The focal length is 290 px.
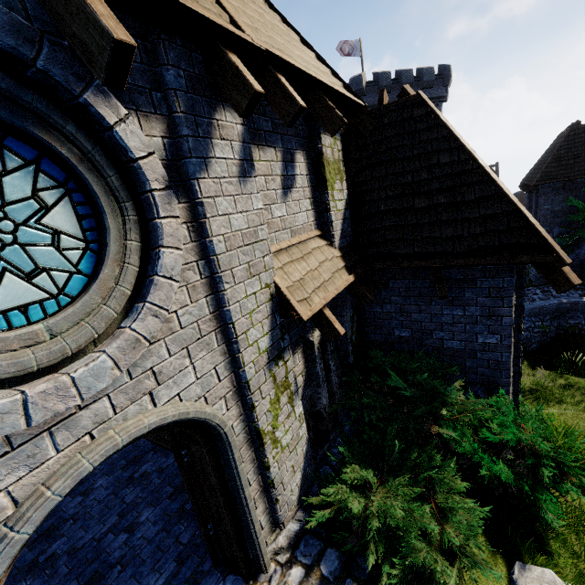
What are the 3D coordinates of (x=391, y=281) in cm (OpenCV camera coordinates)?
(211, -22, 623)

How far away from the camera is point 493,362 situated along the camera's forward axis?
18.8ft

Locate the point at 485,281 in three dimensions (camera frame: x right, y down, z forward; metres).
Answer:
(3.53, -0.21, 5.34)

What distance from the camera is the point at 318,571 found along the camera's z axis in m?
3.62

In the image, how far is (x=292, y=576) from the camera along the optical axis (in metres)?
3.62

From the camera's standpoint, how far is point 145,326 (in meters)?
2.42

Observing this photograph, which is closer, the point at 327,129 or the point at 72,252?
the point at 72,252

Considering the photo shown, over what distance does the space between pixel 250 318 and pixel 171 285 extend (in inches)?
42.1

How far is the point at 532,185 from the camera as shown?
1988cm

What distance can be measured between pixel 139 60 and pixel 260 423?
12.5 feet

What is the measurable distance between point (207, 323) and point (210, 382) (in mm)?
626

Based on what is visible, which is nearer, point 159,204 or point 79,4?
point 79,4

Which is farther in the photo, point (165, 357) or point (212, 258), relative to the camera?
point (212, 258)

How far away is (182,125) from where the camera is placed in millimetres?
2645

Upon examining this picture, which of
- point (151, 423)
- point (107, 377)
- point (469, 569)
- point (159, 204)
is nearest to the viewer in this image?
point (107, 377)

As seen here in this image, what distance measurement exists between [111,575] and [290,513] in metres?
2.53

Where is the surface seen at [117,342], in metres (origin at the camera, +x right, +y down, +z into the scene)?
(-1.34, 0.38, 2.25)

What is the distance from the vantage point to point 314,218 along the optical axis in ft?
17.0

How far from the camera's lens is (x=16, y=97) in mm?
1848

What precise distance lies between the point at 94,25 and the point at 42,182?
1067mm

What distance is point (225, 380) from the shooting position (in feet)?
10.6

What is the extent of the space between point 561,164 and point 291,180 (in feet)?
79.1

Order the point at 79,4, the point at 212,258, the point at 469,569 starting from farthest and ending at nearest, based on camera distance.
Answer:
the point at 469,569 > the point at 212,258 > the point at 79,4
